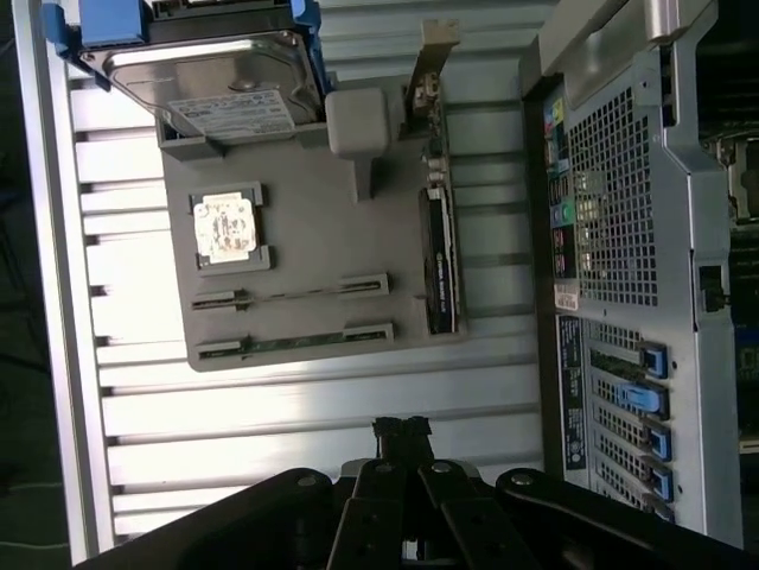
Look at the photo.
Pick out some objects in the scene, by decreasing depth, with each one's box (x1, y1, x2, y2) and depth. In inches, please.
CPU processor: [189, 182, 270, 274], 13.4 in
hard disk drive: [90, 31, 321, 142], 9.7 in

